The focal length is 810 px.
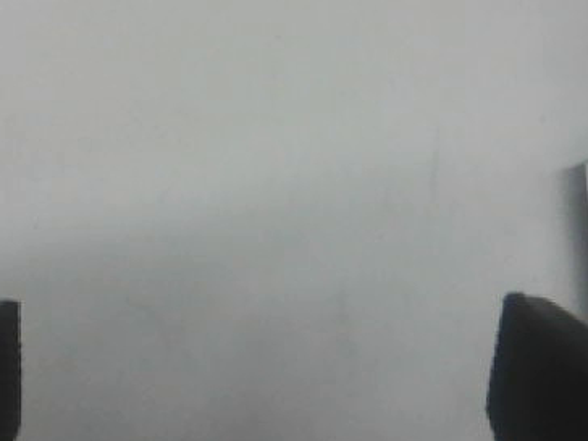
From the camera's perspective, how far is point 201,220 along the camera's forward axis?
246 millimetres

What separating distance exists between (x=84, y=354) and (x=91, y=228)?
1.44 inches

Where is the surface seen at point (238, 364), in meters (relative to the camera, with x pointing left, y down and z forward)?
(0.017, 0.044, 0.256)

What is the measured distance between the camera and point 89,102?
228 mm

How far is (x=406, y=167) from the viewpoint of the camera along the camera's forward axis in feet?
0.90

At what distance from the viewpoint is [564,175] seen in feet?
0.98

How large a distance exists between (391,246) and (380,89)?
0.173 feet

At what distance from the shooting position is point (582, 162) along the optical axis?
30.2 centimetres

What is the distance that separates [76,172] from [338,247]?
0.09 meters

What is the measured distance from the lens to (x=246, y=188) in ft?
0.82

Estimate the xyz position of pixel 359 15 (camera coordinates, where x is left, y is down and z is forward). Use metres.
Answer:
(-0.021, -0.067, 0.259)

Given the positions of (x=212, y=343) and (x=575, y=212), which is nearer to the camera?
(x=212, y=343)

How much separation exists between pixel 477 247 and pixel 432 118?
0.05 meters

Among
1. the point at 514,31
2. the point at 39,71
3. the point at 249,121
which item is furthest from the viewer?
the point at 514,31

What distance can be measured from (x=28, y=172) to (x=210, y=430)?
9.7 centimetres

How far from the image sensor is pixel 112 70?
22.9cm

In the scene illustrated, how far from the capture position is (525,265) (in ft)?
0.97

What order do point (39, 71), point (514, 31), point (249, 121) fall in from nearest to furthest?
point (39, 71)
point (249, 121)
point (514, 31)

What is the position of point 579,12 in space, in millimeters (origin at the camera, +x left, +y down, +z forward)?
(-103, -76, 294)

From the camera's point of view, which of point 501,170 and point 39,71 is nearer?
point 39,71

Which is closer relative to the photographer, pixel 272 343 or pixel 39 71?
pixel 39 71

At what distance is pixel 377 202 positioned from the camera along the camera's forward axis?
27.0 centimetres

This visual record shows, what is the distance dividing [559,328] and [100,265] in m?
0.16
